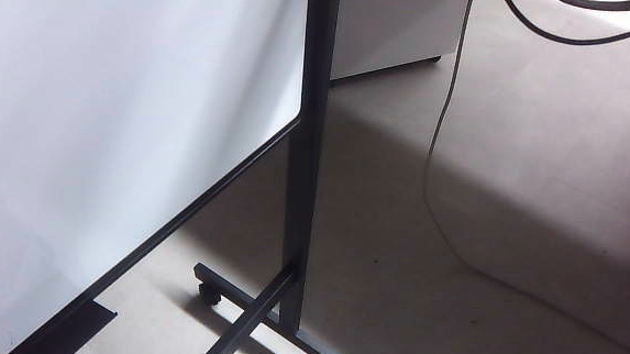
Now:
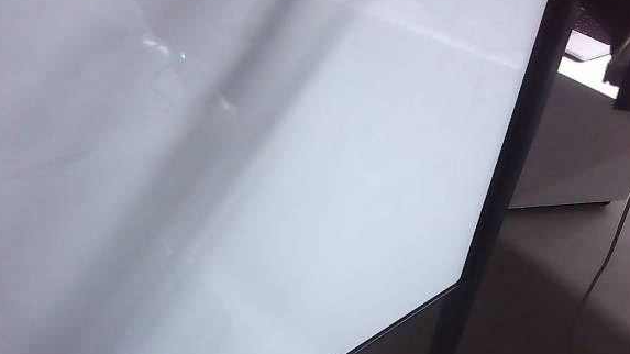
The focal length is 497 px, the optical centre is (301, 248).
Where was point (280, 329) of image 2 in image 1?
[27, 182]
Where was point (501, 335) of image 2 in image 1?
[359, 205]
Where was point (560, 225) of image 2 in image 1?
[397, 87]
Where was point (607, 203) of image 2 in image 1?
[438, 58]
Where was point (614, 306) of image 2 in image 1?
[456, 156]
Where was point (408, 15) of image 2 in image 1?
out of view
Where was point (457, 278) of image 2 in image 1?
[296, 112]
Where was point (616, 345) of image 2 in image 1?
[463, 193]
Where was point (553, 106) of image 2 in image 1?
out of view
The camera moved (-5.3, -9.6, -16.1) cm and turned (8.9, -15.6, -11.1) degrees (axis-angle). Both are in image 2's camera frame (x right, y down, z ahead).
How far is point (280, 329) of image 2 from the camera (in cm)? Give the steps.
In image 1: (27, 182)
Lens distortion: small
Without the rotation = (27, 182) rotated by (-8.9, 15.6, 11.1) degrees = (194, 229)
Disparity in y = 229 - 329 = -100 px
Pixels from centre = 229 - 248 = -19 px
Depth = (focal length * move down - pixels from centre * move ahead) / disparity = (497 * (-9.6) - (-19) * (-16.1)) / (-100) = (-4771.2 - 305.9) / (-100) = -5077.1 / (-100) = 50.8 cm
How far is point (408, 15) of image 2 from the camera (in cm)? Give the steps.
In image 1: out of view, so can't triangulate
Depth ~ 36.9 cm
